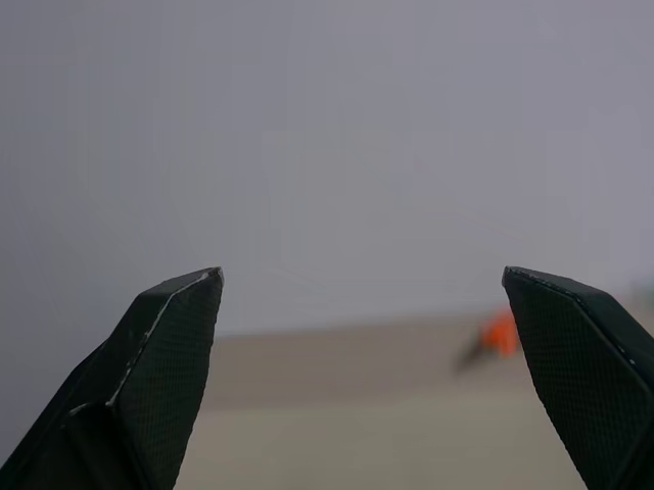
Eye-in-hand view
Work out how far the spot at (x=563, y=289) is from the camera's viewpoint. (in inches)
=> The spot at (x=563, y=289) sits about 3.1in away.
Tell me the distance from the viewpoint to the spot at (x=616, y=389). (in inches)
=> The depth is 2.5in.
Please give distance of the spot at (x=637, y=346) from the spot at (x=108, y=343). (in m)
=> 0.083m
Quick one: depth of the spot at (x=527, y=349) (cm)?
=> The spot at (x=527, y=349) sits about 9.2cm away.
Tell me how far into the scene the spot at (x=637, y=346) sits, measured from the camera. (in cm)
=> Its depth is about 6.2cm.
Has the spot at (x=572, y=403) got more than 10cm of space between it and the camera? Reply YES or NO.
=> NO
